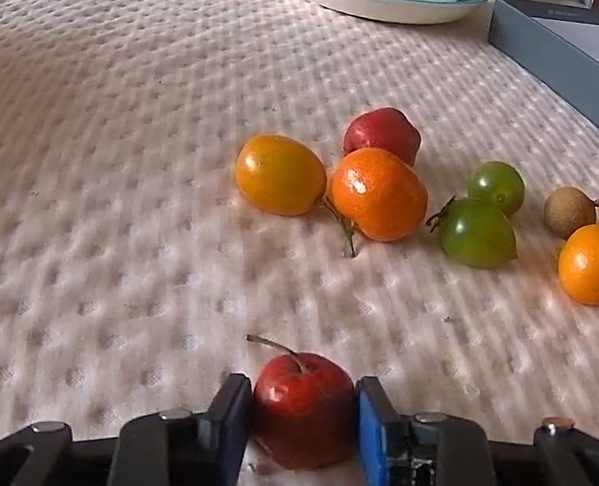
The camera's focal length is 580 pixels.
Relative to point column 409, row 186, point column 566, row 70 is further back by 16.0 centimeters.
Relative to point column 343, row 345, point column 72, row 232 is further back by 3.1 centimeters.
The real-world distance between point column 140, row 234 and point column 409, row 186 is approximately 10.8 centimeters.
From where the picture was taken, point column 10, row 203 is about 23.2 centimeters away.
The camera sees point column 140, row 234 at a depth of 22.6 centimeters.
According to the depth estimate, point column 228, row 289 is 20.7 centimeters from the camera.
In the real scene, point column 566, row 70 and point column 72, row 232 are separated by 35.4 centimeters, point to point.
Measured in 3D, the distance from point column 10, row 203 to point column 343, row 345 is 15.7 centimeters.
